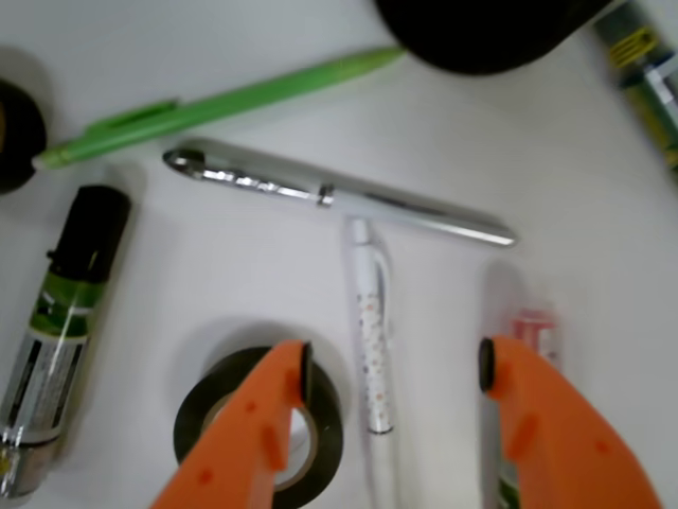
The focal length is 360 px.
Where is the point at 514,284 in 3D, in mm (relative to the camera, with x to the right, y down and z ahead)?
(69, 10, 153)

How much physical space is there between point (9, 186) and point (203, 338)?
0.09 meters

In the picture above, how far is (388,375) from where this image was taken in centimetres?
15.3

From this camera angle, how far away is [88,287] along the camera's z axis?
0.13 meters

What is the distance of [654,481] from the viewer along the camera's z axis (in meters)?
0.16

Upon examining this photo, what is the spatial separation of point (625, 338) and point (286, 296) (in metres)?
0.15

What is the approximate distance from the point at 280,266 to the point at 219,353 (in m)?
0.04

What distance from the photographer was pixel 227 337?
0.15m

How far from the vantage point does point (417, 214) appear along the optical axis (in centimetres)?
14.3

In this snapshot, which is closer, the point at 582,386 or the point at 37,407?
the point at 37,407

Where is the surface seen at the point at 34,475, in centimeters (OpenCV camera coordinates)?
(-12.0, 8.2, 13.4)

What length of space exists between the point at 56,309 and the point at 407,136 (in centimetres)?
14.4

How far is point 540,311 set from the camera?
153 millimetres

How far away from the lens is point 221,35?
0.456 feet

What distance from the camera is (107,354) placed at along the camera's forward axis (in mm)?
148

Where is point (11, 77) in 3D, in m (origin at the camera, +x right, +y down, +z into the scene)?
(-0.133, -0.072, 0.138)

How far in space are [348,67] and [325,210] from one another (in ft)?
0.18

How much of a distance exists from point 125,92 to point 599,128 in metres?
0.19

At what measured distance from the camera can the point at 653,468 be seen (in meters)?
0.16
